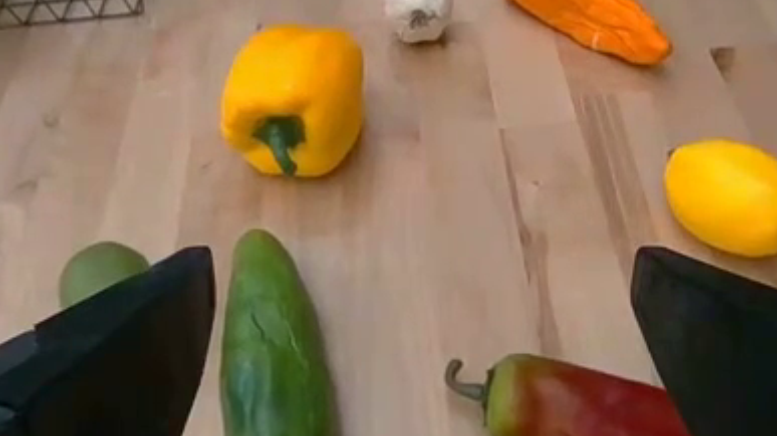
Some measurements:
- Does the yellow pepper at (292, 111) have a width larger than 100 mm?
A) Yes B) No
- B
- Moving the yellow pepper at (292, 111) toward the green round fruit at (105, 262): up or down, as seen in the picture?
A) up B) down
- B
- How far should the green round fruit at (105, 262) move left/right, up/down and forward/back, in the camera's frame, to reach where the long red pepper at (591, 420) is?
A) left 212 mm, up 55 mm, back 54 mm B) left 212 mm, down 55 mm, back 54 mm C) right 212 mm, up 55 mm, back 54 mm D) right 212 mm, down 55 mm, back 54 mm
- D
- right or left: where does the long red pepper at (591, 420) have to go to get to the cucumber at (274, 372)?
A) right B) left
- B
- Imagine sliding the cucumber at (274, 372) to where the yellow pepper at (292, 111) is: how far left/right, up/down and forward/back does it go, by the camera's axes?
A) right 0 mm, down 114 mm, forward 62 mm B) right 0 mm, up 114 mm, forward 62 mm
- B
